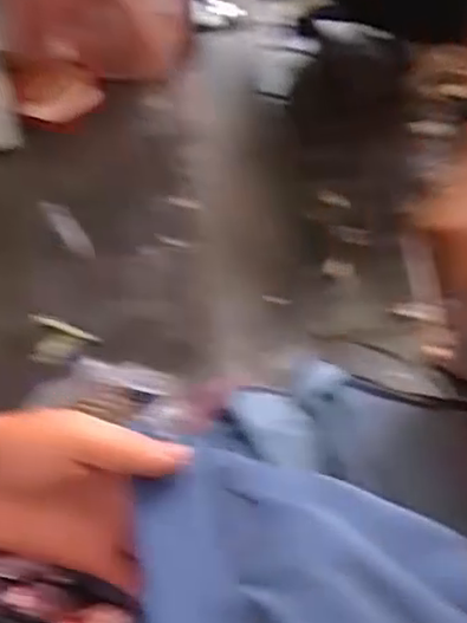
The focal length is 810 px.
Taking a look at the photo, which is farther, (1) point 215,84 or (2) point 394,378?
(1) point 215,84

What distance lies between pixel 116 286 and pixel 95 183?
15.9 cm

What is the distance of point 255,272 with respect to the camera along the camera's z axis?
3.716ft

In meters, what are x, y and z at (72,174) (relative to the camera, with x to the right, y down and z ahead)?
(-0.225, -0.188, 1.171)

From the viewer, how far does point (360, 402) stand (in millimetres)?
857

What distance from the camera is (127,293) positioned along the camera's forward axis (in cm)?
110.0

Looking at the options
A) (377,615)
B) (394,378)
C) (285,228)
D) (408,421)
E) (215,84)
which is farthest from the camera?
(215,84)

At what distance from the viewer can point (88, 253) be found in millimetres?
1107

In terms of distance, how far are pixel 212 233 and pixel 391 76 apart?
391mm

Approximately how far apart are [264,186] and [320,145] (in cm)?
12.2

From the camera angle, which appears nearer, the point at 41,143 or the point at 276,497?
the point at 276,497

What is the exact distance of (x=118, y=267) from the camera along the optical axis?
1101 mm

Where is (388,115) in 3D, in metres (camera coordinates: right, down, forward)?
(0.233, -0.290, 1.256)

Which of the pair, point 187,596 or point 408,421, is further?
point 408,421

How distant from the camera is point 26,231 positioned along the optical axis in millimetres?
1124

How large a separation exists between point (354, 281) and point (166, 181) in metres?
0.295

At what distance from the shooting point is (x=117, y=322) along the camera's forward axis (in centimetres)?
109.7

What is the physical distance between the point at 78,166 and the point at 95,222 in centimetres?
9.9

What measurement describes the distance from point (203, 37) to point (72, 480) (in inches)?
41.05

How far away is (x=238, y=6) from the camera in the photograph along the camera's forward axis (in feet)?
4.463

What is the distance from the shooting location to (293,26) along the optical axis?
137.9cm

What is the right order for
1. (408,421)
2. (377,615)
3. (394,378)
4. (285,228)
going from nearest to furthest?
(377,615) → (408,421) → (394,378) → (285,228)

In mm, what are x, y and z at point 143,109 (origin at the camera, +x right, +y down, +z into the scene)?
(-131, -293, 1242)
